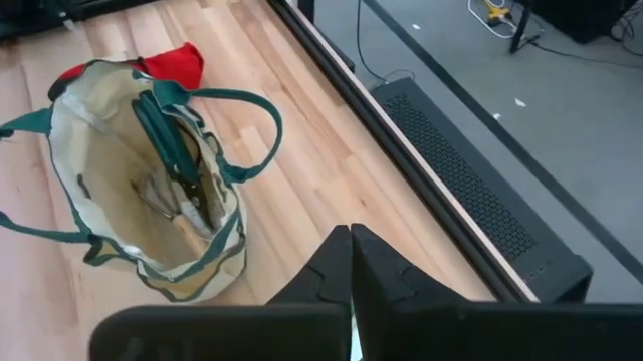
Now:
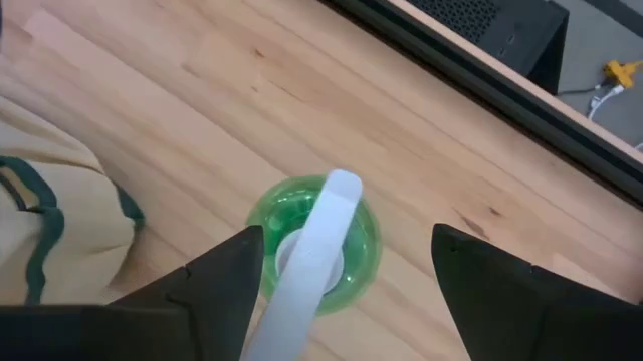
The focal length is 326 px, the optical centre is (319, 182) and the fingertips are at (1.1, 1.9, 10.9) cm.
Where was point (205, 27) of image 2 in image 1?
[337, 173]
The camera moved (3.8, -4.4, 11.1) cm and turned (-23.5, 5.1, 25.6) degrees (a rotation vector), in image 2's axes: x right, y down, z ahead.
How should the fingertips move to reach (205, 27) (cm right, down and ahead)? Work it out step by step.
Same point in image 1: (337, 173)
Lens distortion: small
With the camera's turn undone = (337, 173) rotated by (23.5, -5.1, -25.6) degrees = (271, 33)
Shift in x = 271 − 205 = 66 px
Pixels from centre = 271 − 319 = -48 px
Depth = (focal length × move right − pixels from centre × move ahead) ÷ shift = (326 × 3.8 − (-48) × 11.1) ÷ 66 = (1238.8 − (-532.8)) ÷ 66 = 1771.6 ÷ 66 = 26.8 cm
Right of the camera ≈ -9.4 cm
Down from the camera ≈ -12.9 cm
Offset = (right, down, depth) − fingertips = (-9.4, -12.9, 26.8) − (1.1, 1.9, 10.9) = (-10.5, -14.8, 15.9) cm
Is that point where the fingertips would close? no
